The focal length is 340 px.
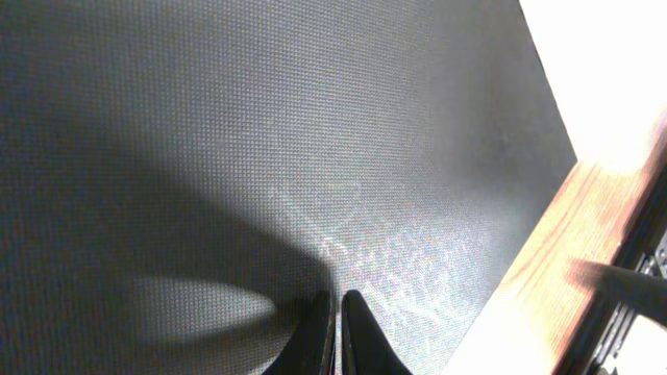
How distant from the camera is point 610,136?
1.100 feet

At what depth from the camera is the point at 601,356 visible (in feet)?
1.14

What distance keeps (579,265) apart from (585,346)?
86 mm

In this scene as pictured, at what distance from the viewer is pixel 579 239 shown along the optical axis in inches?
13.11

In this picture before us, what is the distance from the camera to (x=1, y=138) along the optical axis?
6.2 cm

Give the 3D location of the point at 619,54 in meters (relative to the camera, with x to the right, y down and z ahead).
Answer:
(0.273, -0.128, 0.322)

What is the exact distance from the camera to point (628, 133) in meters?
0.35

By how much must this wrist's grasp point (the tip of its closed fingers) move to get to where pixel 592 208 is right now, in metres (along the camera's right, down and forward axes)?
(0.259, -0.013, 0.242)

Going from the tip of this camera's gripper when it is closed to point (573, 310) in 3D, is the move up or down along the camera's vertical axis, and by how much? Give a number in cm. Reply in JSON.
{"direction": "down", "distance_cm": 9.4}

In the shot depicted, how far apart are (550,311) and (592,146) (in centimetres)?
16.4

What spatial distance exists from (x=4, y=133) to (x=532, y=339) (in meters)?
0.38

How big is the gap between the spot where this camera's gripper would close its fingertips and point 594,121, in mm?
344

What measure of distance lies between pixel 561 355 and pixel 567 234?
13.1 centimetres

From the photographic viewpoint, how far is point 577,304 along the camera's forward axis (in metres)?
0.35

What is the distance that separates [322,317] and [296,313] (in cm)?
2.3

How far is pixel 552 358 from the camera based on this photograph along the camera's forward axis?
0.34 m

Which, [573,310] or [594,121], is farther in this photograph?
[573,310]

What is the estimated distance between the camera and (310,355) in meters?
0.06

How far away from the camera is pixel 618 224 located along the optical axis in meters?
0.37

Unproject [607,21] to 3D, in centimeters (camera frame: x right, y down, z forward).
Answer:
(24.4, -15.0, 30.1)

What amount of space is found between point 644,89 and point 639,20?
7.2 cm

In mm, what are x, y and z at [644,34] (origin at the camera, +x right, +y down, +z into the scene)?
(314, -155, 341)
